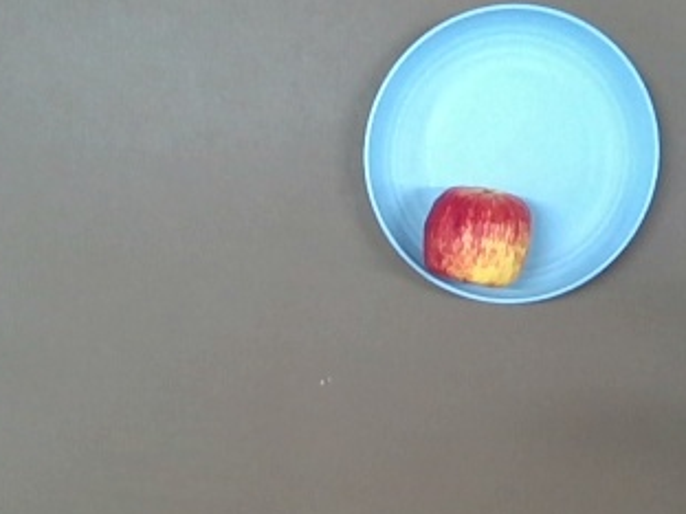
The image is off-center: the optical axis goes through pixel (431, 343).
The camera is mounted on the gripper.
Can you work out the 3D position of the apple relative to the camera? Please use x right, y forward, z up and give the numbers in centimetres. (2.9, 54.6, 7.6)
